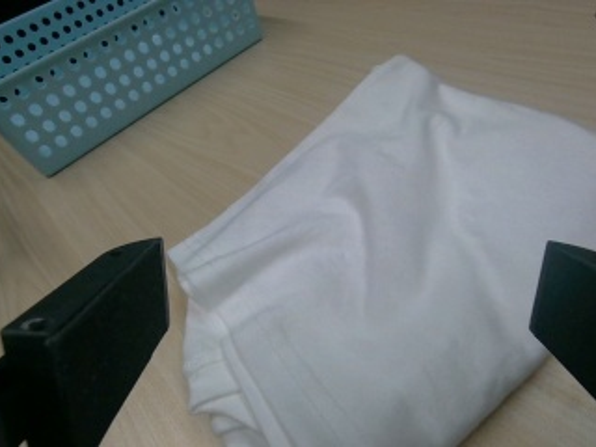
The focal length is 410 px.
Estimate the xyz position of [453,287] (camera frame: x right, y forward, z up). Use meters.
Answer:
(0.065, 0.168, -0.027)

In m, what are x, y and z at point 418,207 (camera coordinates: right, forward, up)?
(0.059, 0.197, 0.008)

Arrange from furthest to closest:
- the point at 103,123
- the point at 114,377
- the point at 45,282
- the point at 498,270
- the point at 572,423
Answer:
the point at 103,123
the point at 45,282
the point at 498,270
the point at 572,423
the point at 114,377

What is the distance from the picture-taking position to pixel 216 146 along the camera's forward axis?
1.072ft

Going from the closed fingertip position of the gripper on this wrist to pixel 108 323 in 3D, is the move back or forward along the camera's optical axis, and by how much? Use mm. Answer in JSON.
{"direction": "back", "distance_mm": 42}

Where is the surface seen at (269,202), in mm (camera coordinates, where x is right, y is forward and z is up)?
(-16, 230, 12)

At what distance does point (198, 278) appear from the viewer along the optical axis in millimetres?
197

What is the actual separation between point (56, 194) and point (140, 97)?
4.64 inches

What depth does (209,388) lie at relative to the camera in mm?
167

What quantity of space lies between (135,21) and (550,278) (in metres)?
0.384

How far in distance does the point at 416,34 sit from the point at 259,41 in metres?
0.178

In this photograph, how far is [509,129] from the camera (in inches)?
8.29

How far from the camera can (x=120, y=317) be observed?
0.241 ft

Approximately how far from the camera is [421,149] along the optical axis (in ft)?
0.711

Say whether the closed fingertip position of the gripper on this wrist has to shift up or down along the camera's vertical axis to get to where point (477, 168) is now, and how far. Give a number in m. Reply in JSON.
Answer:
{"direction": "up", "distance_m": 0.035}

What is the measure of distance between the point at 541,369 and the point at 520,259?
4.3 cm

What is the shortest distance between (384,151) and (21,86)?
11.21 inches

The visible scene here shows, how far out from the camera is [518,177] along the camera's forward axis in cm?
19.1

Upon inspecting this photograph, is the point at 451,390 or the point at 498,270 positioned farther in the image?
the point at 498,270

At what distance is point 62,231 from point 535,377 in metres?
0.306

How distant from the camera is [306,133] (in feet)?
1.005

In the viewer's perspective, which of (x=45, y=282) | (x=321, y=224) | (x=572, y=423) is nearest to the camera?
(x=572, y=423)

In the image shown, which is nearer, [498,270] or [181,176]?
[498,270]

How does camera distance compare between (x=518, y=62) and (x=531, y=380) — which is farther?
(x=518, y=62)

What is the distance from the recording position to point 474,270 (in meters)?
0.171

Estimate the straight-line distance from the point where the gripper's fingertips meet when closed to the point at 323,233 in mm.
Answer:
91

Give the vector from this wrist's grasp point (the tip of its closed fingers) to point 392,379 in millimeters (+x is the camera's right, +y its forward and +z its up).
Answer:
(22, 32, -49)
